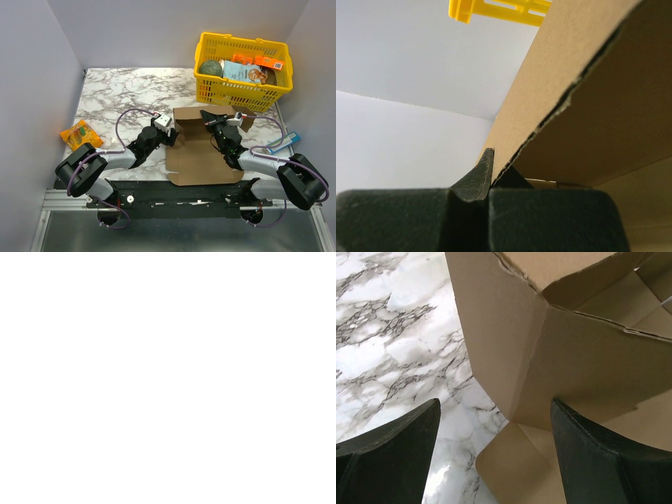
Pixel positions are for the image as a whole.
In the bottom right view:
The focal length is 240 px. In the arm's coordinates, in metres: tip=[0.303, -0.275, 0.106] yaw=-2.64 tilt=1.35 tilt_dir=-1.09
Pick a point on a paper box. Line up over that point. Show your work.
Paper box: at (582, 349)
Spot straight below the gripper: (490, 437)
Gap right in the image: about 0.030 m
Gap up in the image: about -0.001 m
Image right, in the arm's axes = (cos(yaw), sin(yaw)) = (cos(-2.64), sin(-2.64)) = (-0.877, -0.481)
Image up, in the arm's axes = (-sin(yaw), cos(yaw)) = (0.481, -0.877)
Move = gap right * image right + gap up * image up = 0.030 * (-0.877, -0.481) + (-0.001) * (0.481, -0.877) = (-0.027, -0.014) m
Goal = tip + move = (0.303, -0.275) + (-0.027, -0.014) = (0.276, -0.289) m
Length of the move = sqrt((-0.027)^2 + (-0.014)^2) = 0.030 m
Already lined up (within 0.02 m)? 0.030 >= 0.02, so no
